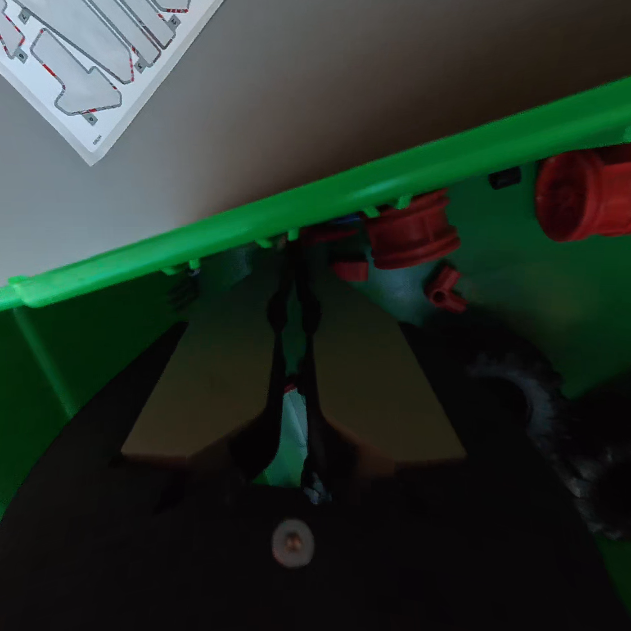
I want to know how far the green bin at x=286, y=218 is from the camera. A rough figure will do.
Close to 2 in.

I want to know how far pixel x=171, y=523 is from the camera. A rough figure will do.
Close to 2 in.

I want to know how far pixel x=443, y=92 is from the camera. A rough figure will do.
Close to 5 in.

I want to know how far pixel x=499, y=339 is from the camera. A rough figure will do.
Close to 6 in.

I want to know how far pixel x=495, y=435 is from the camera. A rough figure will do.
Close to 3 in.

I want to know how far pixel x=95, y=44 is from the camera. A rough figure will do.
Close to 5 in.

